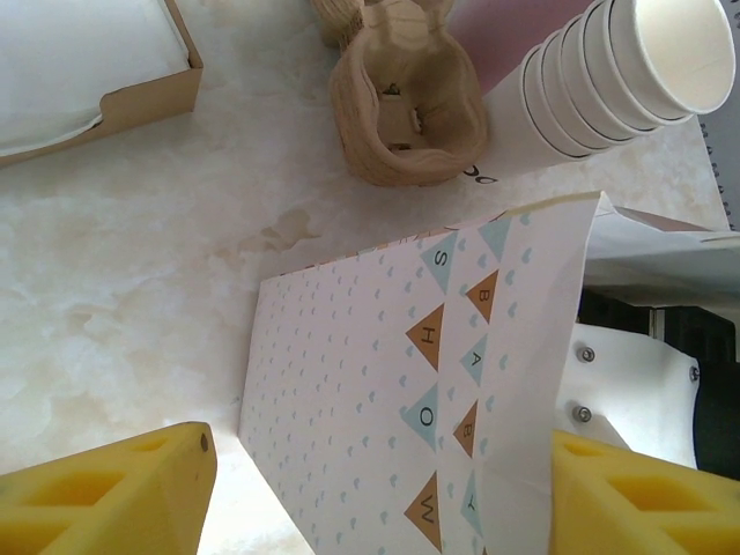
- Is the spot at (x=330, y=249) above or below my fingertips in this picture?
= above
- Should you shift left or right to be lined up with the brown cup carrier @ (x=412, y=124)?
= right
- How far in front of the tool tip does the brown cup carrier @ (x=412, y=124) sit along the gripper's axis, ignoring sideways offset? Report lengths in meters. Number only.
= 0.303
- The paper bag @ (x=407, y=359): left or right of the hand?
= right
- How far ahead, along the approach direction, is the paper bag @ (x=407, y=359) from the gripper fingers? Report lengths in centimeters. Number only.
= 3.8
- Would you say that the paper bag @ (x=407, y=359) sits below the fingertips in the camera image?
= no
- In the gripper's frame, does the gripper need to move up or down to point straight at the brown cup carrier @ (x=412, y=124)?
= up
